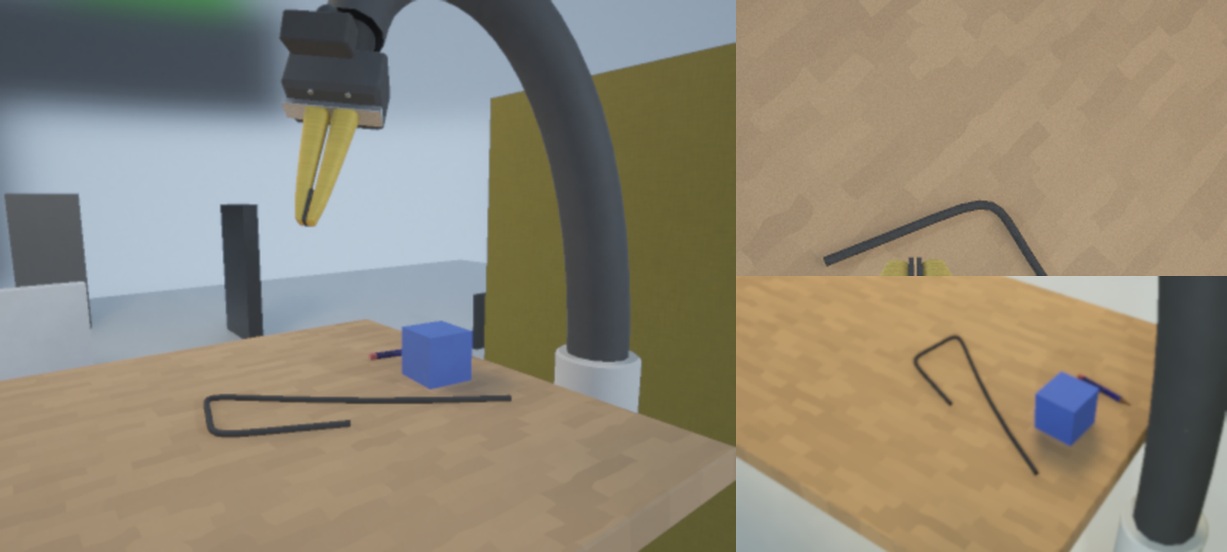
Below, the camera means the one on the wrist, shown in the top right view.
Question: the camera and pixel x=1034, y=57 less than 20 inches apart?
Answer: yep

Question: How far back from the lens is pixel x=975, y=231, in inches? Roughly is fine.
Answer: 12 inches

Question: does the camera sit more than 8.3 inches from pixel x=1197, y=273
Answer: yep

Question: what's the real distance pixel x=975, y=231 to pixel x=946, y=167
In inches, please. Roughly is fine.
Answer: 2 inches

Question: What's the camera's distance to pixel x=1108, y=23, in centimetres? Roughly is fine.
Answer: 38 centimetres

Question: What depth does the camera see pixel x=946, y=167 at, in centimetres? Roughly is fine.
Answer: 32 centimetres

